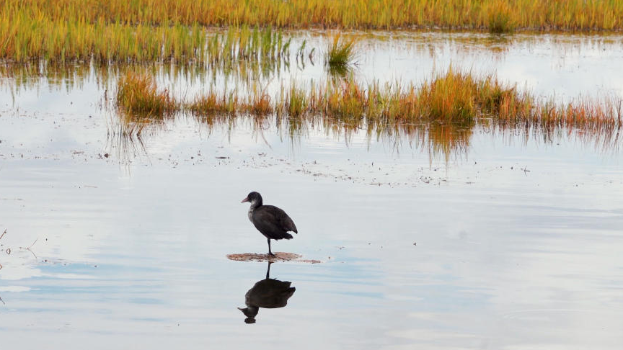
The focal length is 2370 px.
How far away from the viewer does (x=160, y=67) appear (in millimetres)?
35908

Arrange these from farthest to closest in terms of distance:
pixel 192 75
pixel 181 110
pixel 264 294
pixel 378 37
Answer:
pixel 378 37
pixel 192 75
pixel 181 110
pixel 264 294

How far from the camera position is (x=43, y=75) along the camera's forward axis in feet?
112

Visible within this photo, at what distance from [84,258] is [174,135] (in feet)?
35.0

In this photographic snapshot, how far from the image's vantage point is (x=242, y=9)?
45125 mm

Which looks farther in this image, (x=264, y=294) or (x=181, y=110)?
(x=181, y=110)

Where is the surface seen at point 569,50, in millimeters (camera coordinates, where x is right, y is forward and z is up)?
(4669, 43153, 2253)

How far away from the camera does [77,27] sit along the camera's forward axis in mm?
37685

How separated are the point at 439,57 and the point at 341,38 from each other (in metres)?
3.69

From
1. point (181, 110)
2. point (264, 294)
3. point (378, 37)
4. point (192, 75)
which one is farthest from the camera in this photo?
point (378, 37)

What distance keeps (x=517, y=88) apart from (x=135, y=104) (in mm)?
6573

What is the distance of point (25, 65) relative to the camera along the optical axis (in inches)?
1395

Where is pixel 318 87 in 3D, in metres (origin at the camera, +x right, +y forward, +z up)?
(0.10, 33.10, 1.22)

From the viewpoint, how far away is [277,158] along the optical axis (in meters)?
24.1

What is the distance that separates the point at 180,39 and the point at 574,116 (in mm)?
9863

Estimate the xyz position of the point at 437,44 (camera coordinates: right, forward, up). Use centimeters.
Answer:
(226, 4264, 235)

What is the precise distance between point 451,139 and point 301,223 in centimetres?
869

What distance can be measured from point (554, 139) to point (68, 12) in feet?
49.1

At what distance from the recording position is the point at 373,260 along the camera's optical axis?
1631 centimetres

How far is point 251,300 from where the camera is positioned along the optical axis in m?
14.3

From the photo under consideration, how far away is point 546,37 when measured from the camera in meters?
46.9

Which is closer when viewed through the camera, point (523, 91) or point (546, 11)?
point (523, 91)

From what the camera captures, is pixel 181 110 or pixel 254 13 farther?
pixel 254 13
